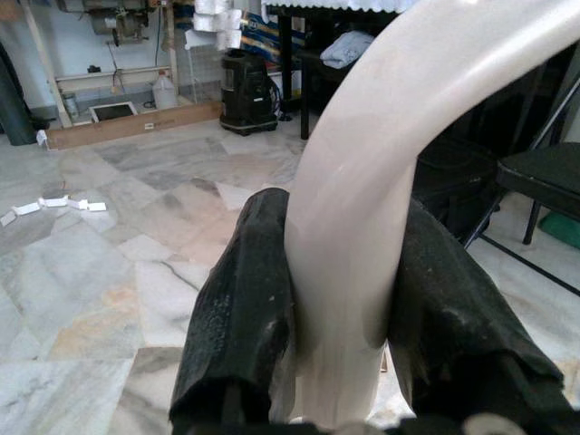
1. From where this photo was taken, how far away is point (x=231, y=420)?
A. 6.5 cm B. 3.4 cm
A
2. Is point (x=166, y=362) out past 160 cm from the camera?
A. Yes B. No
B
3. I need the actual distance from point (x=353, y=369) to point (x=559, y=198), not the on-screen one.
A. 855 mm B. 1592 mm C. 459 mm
A
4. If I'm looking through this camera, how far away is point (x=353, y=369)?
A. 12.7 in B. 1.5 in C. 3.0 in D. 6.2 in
C
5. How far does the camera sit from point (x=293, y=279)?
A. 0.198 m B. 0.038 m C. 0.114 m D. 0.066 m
D
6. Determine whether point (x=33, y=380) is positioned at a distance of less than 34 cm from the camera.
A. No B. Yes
A
